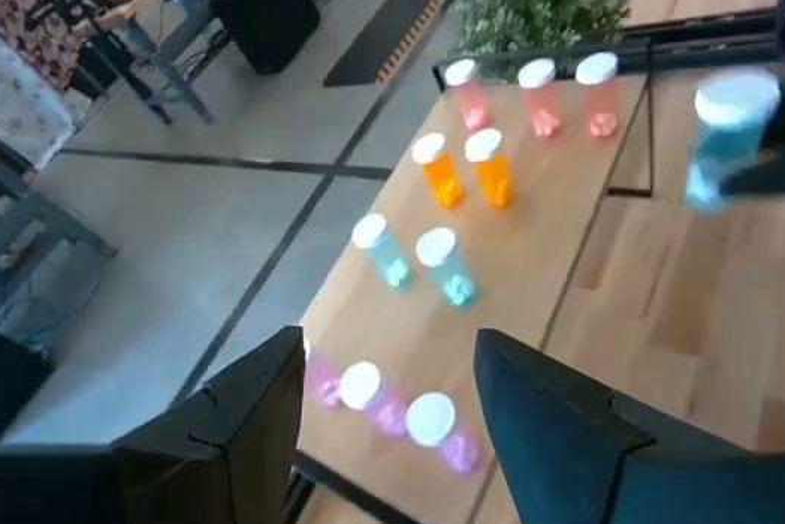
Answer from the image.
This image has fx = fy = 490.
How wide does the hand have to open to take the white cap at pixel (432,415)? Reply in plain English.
Probably around 2.5 cm.
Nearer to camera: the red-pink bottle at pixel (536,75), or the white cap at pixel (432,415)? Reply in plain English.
The white cap is nearer.
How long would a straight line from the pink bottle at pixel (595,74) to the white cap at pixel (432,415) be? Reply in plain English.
They're about 27.6 cm apart.
